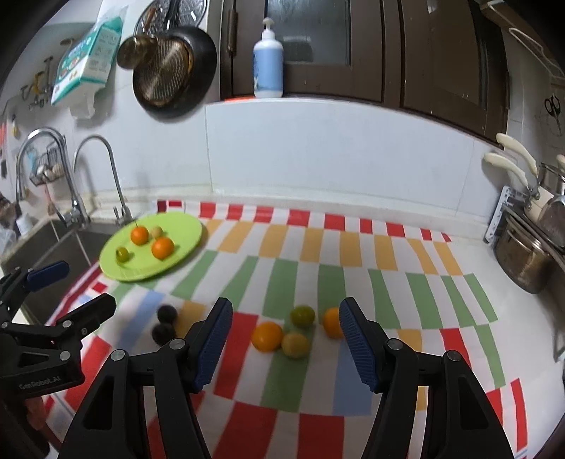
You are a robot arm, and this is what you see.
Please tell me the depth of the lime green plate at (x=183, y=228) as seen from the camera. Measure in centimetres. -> I'd say 40.0 centimetres.
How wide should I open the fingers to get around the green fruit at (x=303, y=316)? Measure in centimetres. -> Probably around 2.8 centimetres.
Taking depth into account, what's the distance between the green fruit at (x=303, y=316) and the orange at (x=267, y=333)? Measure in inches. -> Straight line: 1.8 inches.
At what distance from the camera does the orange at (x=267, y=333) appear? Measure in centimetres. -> 20.7 centimetres, roughly.
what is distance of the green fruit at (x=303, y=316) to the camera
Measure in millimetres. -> Somewhere near 232 millimetres.
